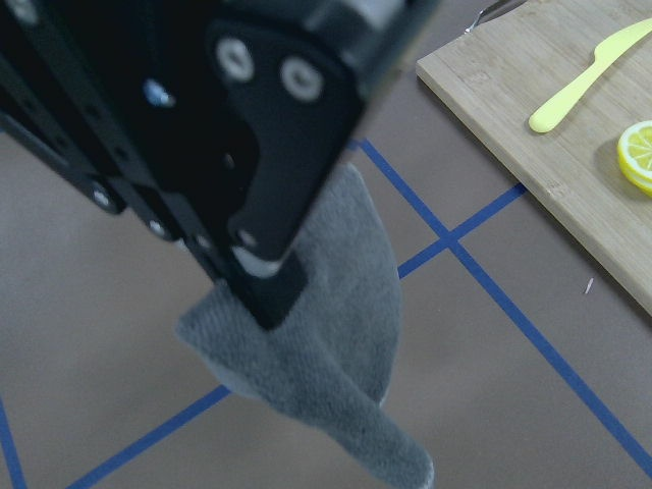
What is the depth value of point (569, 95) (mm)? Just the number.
411
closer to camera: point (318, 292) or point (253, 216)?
point (253, 216)
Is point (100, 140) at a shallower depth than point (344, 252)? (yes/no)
Yes
